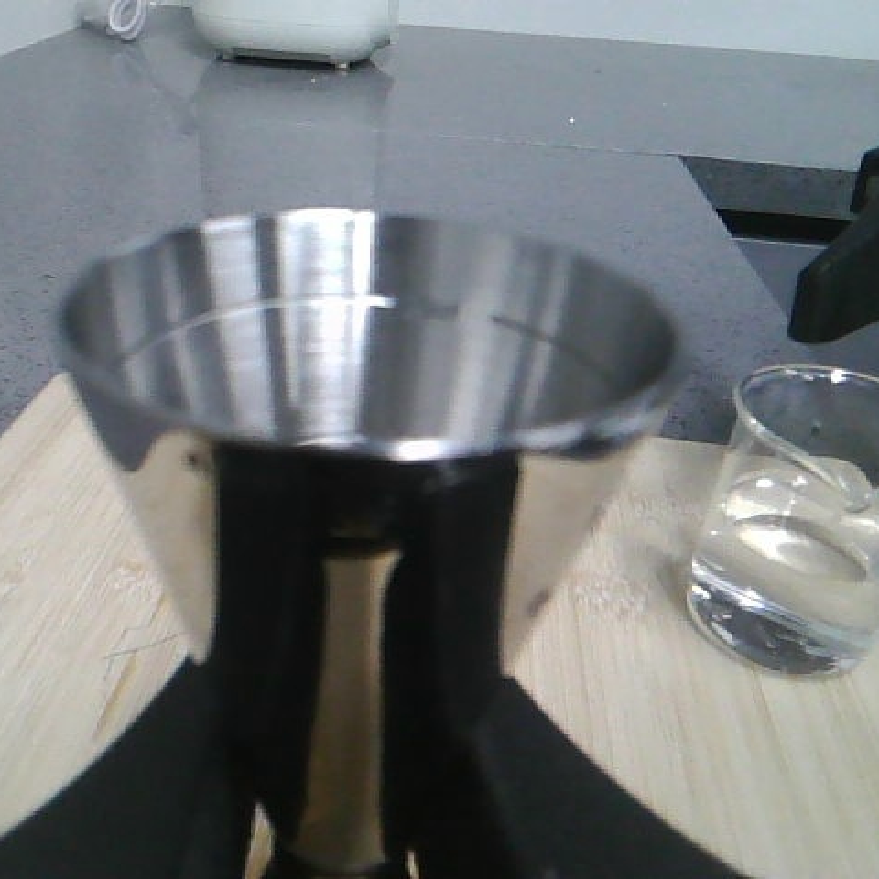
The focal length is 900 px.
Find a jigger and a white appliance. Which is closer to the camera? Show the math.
Jigger: at (370, 420), depth ~ 11.2 cm
White appliance: at (334, 32), depth ~ 89.0 cm
Depths: 11.2 < 89.0
Closer to the camera: jigger
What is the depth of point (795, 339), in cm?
24.0
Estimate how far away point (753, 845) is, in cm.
18.0
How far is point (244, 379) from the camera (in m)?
0.092
